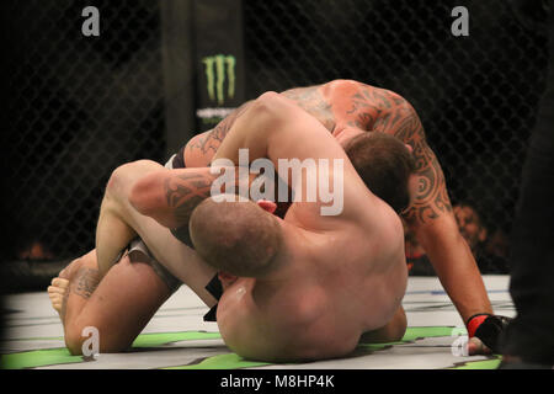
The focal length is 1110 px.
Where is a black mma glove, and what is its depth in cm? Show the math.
Location: (488, 329)
Opposite edges: (467, 321), (501, 333)
Size in the image = sqrt((501 - 467)^2 + (333 - 321)^2) = 36 px
Physical size ≈ 9.5 cm
Distance = focal length * physical size / size in the image = 1110 * 9.5 / 36 = 292.9 cm
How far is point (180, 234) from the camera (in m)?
2.942
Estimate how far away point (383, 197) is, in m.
2.772
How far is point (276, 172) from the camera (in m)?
2.768
